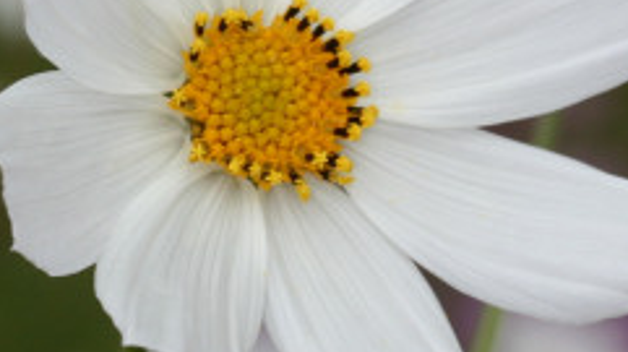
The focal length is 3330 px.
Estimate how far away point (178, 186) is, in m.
0.28
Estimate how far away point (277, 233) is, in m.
0.29
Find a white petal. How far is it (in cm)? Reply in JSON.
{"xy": [527, 222], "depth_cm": 28.1}
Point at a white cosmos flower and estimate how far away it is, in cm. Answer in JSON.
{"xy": [285, 95], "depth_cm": 29.6}
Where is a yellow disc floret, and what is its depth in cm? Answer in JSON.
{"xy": [272, 97], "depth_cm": 29.5}
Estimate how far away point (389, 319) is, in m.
0.28
